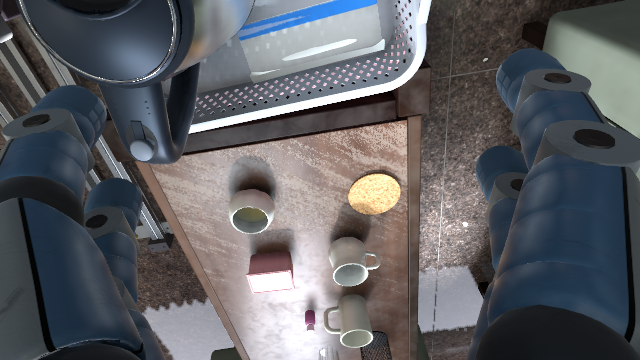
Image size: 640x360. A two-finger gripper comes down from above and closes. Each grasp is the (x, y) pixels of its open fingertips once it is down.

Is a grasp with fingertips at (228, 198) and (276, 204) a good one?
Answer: Yes

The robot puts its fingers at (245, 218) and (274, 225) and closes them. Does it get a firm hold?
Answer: No

